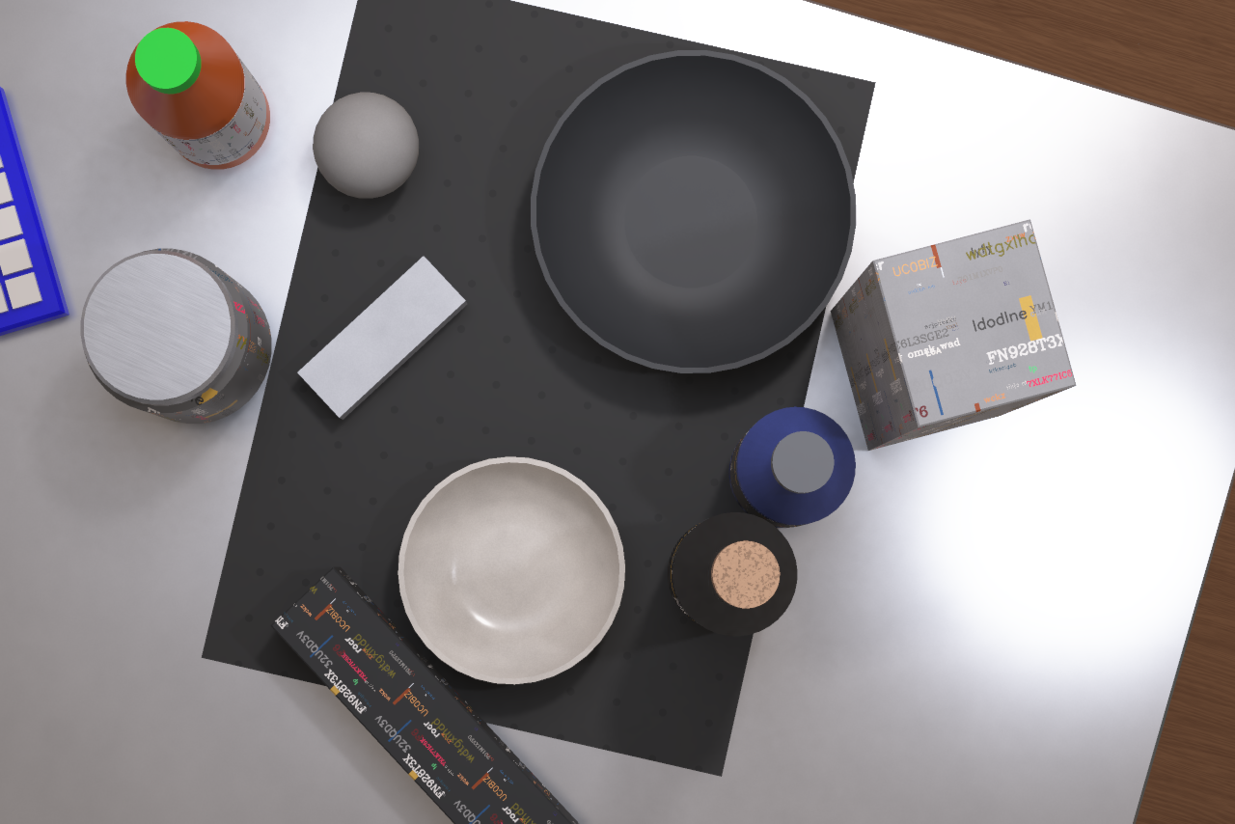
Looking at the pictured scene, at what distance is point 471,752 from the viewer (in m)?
1.250

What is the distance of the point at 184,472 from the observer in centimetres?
129.6

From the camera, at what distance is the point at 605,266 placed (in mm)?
1294

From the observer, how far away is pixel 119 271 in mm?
1189

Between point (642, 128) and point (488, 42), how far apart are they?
9.8 cm

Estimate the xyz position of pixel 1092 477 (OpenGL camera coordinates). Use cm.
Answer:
(25.8, -3.5, -129.6)

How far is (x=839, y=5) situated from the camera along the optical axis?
2131 millimetres

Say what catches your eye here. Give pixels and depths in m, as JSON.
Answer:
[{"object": "block", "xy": [382, 338], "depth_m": 1.283}, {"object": "bowl", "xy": [511, 570], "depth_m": 1.288}]

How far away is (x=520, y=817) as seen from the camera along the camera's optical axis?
1.247 metres

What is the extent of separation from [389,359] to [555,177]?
0.435ft

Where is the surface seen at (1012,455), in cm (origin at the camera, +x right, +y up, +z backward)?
(21.5, -2.4, -129.7)

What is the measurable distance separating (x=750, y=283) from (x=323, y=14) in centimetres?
27.8

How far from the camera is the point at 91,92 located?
1.309 m

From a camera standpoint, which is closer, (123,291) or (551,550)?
(123,291)

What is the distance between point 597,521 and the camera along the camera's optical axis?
1.271 m

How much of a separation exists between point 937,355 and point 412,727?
358 mm
